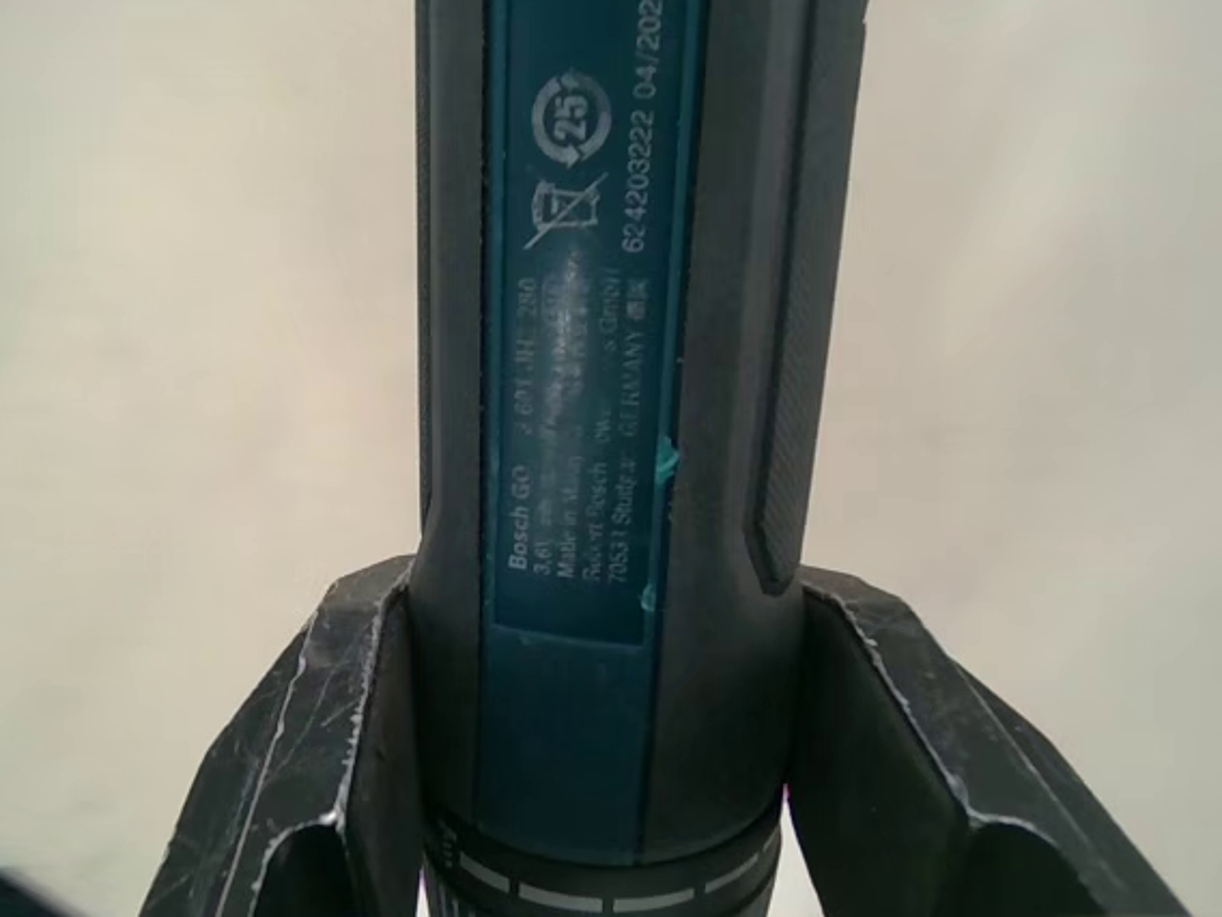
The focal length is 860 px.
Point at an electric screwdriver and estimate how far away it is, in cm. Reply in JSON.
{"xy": [635, 136], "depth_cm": 6.0}
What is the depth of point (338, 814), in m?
0.06
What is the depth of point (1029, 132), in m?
0.10
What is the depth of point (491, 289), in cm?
6.5
